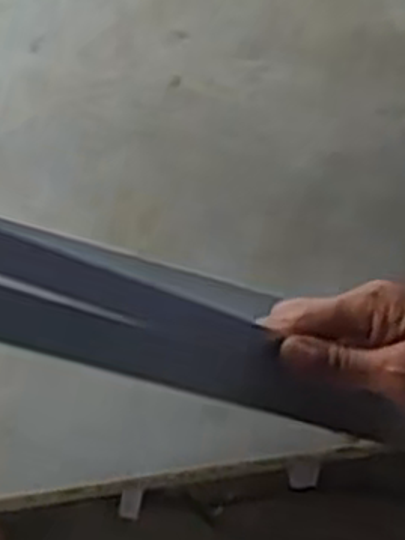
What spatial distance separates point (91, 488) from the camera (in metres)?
0.711

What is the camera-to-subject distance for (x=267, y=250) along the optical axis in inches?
32.03

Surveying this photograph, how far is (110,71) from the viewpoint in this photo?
85.9 cm

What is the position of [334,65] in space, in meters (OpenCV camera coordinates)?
(0.120, -0.184, 0.887)

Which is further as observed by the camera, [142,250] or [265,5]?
[265,5]

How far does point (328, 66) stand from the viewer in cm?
88.7

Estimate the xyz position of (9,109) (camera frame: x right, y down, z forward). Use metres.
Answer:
(-0.163, -0.135, 0.824)

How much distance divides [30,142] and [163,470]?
276mm

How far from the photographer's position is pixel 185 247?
802mm

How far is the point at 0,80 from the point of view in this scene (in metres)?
0.841

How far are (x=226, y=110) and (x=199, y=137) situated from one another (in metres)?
0.039

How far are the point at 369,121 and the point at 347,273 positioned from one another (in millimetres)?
144

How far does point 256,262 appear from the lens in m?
0.812

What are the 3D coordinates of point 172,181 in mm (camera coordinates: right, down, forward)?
(-25, -73, 812)

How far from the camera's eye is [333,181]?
2.744 ft

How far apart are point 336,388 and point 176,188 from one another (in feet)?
1.086

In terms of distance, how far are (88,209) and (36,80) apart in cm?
14.3

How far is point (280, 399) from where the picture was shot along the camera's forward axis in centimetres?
50.4

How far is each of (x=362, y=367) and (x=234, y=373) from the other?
0.234 feet
